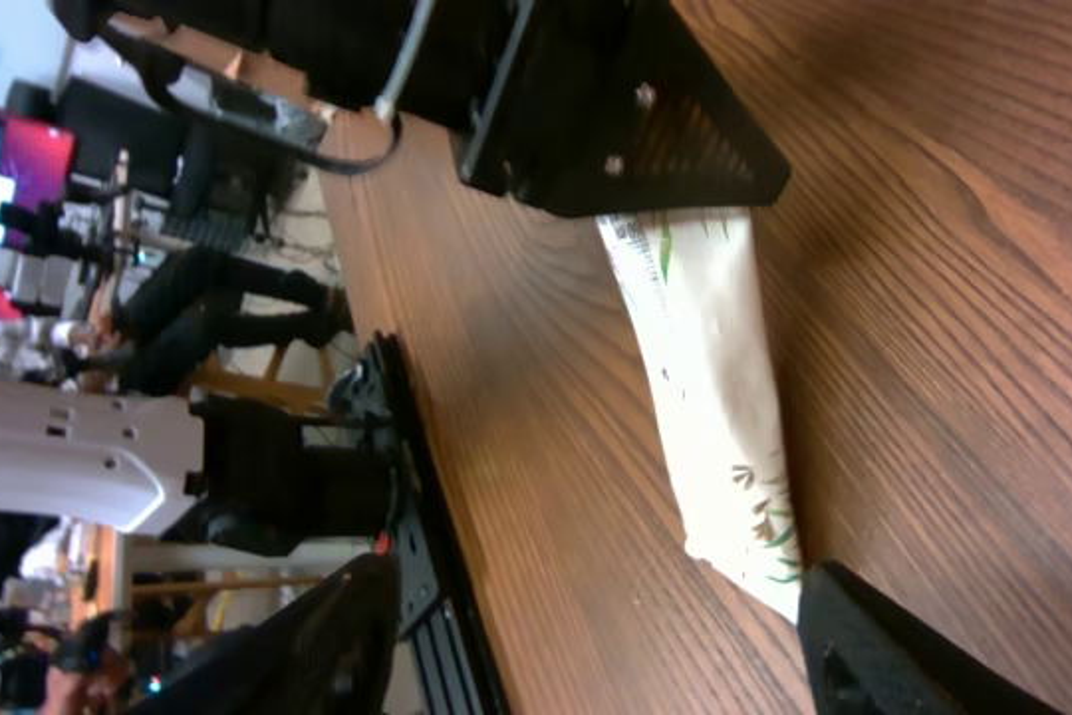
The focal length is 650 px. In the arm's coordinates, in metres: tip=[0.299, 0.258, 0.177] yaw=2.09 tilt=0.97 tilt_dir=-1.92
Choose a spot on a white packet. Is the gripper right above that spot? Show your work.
White packet: pixel (681, 257)
Spot straight below the gripper: (961, 554)
Gap right in the image ≈ -0.057 m
Gap up in the image ≈ 0.102 m
Image right, in the arm's axes = (cos(yaw), sin(yaw)) = (cos(2.09), sin(2.09)) = (-0.496, 0.868)
Image up, in the arm's axes = (-sin(yaw), cos(yaw)) = (-0.868, -0.496)
Move = gap right × image right + gap up × image up = -0.057 × (-0.496, 0.868) + 0.102 × (-0.868, -0.496) = (-0.060, -0.100) m
New position = tip + move = (0.299, 0.258) + (-0.060, -0.100) = (0.239, 0.158) m
Distance to move = √((-0.060)² + (-0.100)²) = 0.117 m
Lined up (within 0.02 m)? 0.117 ≥ 0.02, so no
